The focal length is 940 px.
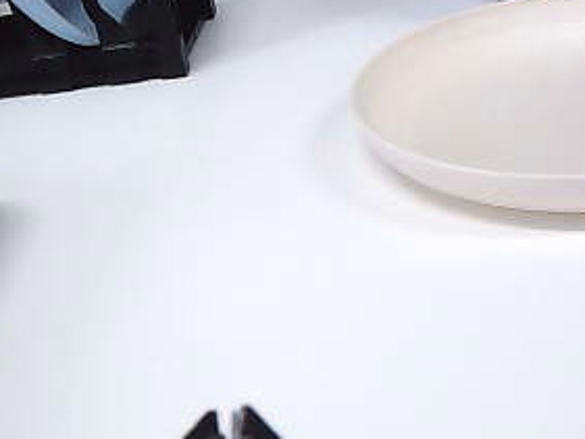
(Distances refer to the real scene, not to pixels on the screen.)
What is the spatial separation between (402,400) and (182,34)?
0.347m

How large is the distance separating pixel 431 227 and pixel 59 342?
156mm

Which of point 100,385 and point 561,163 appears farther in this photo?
point 561,163

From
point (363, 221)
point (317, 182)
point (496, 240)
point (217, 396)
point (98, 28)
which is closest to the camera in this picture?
point (217, 396)

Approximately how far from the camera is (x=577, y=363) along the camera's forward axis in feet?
0.996

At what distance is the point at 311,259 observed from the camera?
0.381 m

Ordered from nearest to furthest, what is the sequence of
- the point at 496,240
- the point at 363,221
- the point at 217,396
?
1. the point at 217,396
2. the point at 496,240
3. the point at 363,221

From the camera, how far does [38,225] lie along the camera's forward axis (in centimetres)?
44.5

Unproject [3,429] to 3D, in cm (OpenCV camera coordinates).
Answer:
(-10.0, 7.3, 31.7)

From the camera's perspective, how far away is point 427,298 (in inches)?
13.61

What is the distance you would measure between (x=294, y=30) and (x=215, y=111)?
0.401ft

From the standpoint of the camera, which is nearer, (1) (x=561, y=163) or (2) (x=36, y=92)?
(1) (x=561, y=163)

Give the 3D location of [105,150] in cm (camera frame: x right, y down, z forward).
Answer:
(-10.2, -3.8, 50.9)

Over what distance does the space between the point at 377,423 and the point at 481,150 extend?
176 mm

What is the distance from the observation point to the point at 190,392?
1.048ft

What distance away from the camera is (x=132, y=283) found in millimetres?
386

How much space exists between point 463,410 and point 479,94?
0.736 feet

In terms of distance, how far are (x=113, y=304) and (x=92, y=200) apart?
0.324 ft

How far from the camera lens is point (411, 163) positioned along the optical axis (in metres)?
0.383

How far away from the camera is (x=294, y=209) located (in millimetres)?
420

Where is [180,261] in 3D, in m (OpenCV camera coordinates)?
(-0.048, 0.018, 0.396)

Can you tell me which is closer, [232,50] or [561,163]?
[561,163]

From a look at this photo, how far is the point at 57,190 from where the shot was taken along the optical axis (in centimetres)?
47.4
